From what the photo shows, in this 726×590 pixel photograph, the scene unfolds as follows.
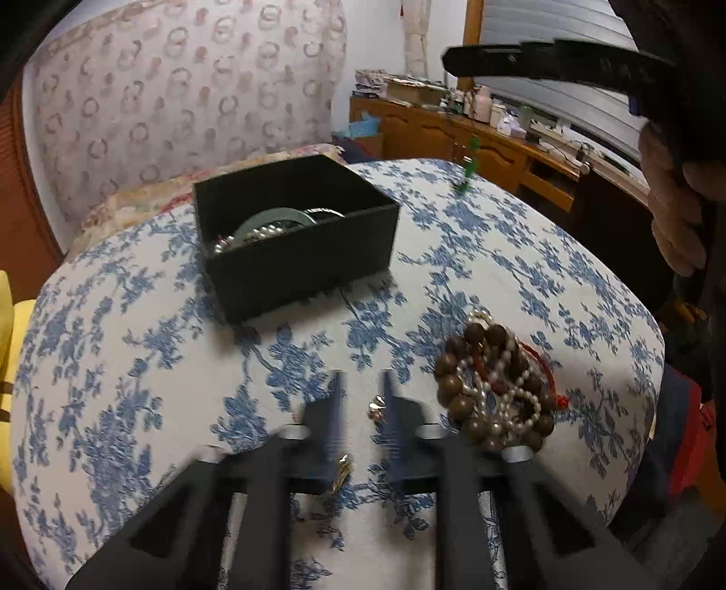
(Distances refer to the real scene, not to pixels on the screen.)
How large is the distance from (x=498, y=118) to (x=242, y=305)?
5.593ft

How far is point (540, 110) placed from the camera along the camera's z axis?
110.9 cm

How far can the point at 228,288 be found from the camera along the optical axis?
147mm

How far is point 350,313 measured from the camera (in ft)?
0.602

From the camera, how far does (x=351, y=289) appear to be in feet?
0.653

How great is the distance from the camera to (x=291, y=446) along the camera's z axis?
0.072 m

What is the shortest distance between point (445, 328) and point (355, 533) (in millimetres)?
137

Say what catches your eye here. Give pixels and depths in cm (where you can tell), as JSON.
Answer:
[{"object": "thin green necklace", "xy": [470, 166]}, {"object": "blue-floral cloth", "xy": [499, 272], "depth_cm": 22.9}, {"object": "pale green bangle", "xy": [272, 218]}]

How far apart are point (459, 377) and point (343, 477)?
85mm

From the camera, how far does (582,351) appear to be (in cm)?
17.3

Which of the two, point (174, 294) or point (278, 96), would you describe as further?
point (278, 96)

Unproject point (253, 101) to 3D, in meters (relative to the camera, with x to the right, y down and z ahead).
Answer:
(-0.757, -1.438, 1.428)

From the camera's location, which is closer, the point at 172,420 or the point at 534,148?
the point at 172,420

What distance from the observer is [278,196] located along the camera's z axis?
0.800ft

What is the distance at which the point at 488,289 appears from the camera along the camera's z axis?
0.694 ft

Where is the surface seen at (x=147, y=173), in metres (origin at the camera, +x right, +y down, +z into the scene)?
(-1.470, -0.927, 1.308)

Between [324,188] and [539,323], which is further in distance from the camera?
[324,188]

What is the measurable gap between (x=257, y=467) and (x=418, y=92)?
1887 mm
